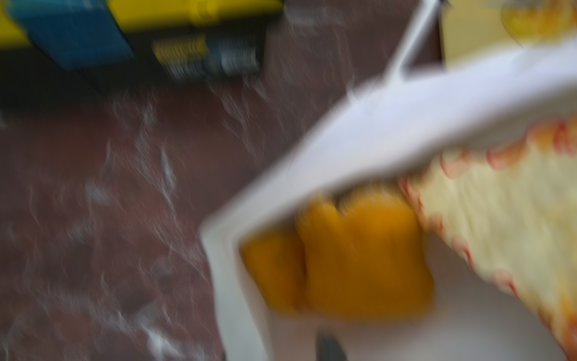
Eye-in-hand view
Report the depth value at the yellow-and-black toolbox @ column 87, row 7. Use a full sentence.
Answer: Measured from the camera, the yellow-and-black toolbox @ column 87, row 7 is 8.0 in away.
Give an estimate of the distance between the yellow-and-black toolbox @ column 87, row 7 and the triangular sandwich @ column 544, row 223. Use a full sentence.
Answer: Between the yellow-and-black toolbox @ column 87, row 7 and the triangular sandwich @ column 544, row 223, the distance is 11.8 in.
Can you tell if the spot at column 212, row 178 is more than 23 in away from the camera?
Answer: nope
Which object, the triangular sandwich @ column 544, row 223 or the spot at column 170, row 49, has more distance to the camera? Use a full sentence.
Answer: Of the triangular sandwich @ column 544, row 223 and the spot at column 170, row 49, the one with the larger depth is the spot at column 170, row 49.
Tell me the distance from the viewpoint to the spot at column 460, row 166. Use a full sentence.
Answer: The estimated depth of the spot at column 460, row 166 from the camera is 5.3 in.
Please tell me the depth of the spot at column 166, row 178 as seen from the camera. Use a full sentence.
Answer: The spot at column 166, row 178 appears at a camera distance of 13.2 in.
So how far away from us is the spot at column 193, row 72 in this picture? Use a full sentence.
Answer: The camera is separated from the spot at column 193, row 72 by 12.9 in.
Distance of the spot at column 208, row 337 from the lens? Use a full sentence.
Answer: In camera coordinates, the spot at column 208, row 337 has a depth of 12.1 in.
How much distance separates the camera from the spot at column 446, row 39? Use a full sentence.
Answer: The spot at column 446, row 39 sits 16.0 in from the camera.
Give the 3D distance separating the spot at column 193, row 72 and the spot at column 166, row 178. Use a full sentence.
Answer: Between the spot at column 193, row 72 and the spot at column 166, row 178, the distance is 4.9 in.
